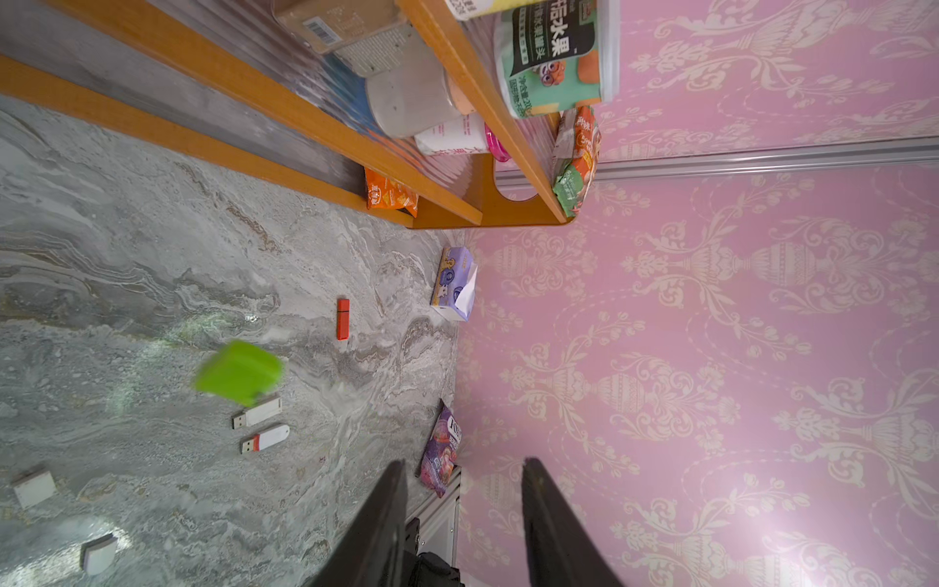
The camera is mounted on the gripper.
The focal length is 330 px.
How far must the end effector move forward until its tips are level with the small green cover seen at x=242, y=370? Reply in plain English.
Counting only the direction the gripper points, the small green cover seen at x=242, y=370 is ahead of the jaw tips by 21.7 centimeters.
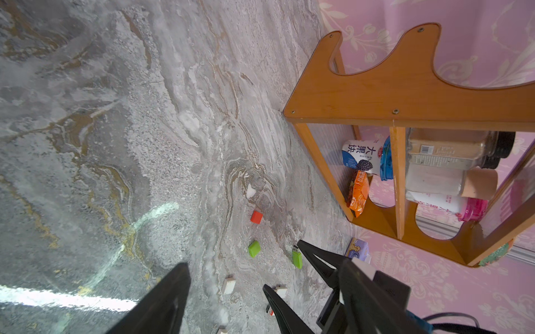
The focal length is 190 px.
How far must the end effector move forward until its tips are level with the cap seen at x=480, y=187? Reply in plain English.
Counting only the direction the gripper points, the cap seen at x=480, y=187 is ahead of the jaw tips by 18.7 centimeters.
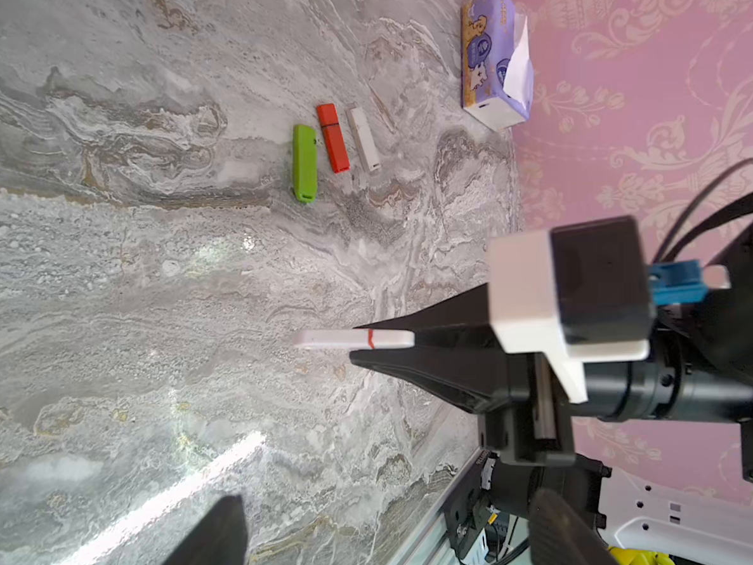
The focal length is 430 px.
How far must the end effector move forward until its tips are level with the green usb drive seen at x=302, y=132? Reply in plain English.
Counting only the direction the gripper points, the green usb drive seen at x=302, y=132 is ahead of the jaw tips by 29.6 centimeters.
